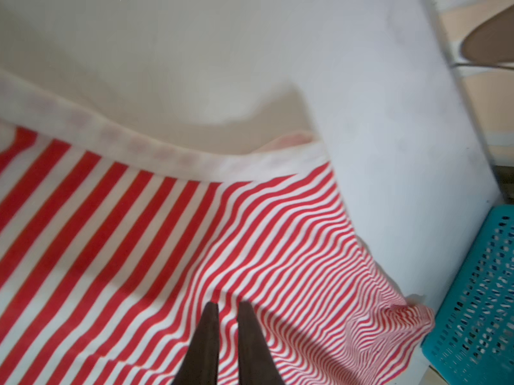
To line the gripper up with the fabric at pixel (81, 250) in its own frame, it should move 5.7 cm to the left and 3.1 cm up.
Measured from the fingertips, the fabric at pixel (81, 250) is 6.5 cm away.
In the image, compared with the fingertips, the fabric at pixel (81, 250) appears higher.
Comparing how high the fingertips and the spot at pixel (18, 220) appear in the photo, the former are lower.
